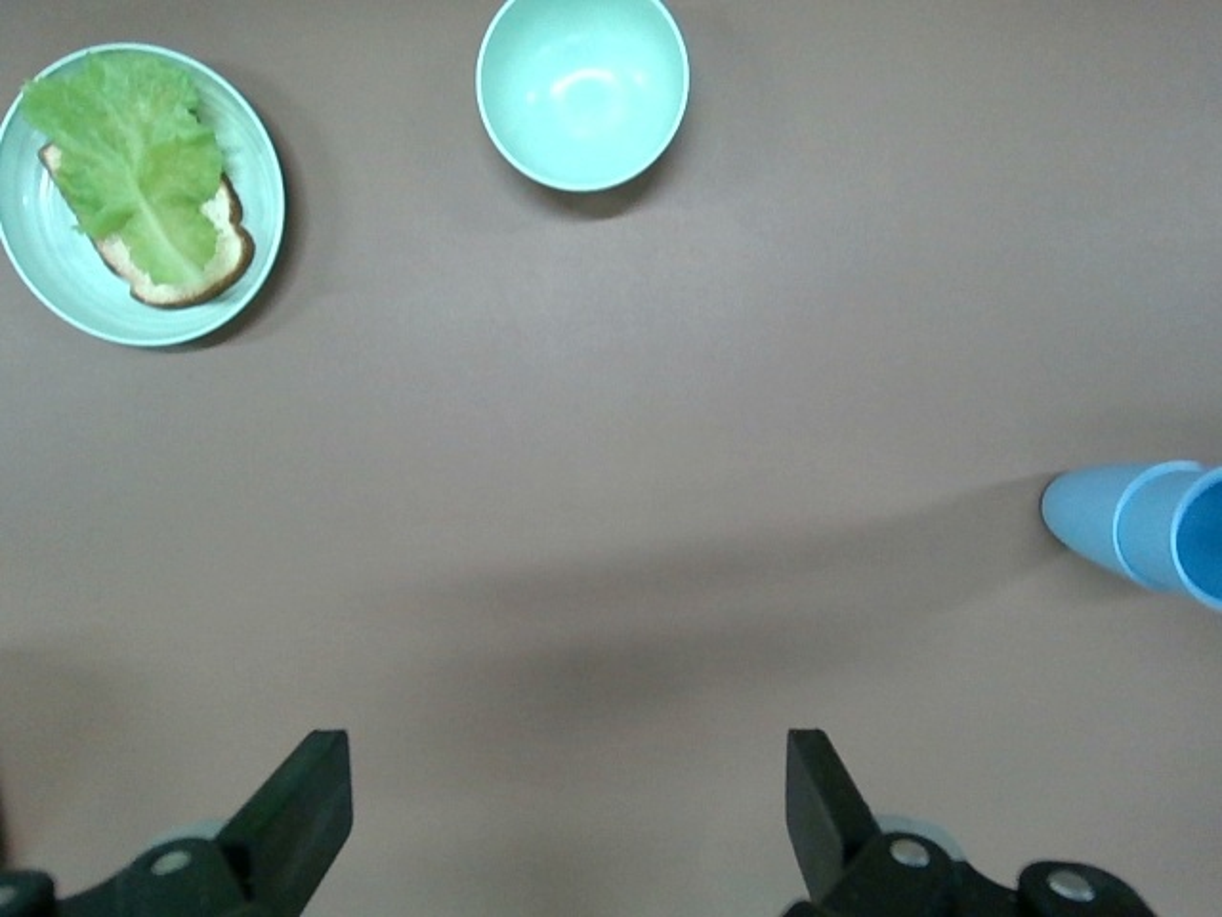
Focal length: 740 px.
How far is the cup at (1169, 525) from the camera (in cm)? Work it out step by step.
Physical size ≈ 6.6 cm
Opposite edges: (1169, 472), (1169, 589)
Apparent size = 589 − 472 = 117 px
Depth = focal length × physical size / apparent size = 740 × 6.6 / 117 = 41.7 cm
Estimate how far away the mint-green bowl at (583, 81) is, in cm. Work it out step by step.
Physical size ≈ 13.4 cm
Opposite edges: (478, 95), (686, 95)
Apparent size = 686 − 478 = 208 px
Depth = focal length × physical size / apparent size = 740 × 13.4 / 208 = 47.7 cm
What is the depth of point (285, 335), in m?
0.54
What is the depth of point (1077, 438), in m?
0.54
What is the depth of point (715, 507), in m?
0.55
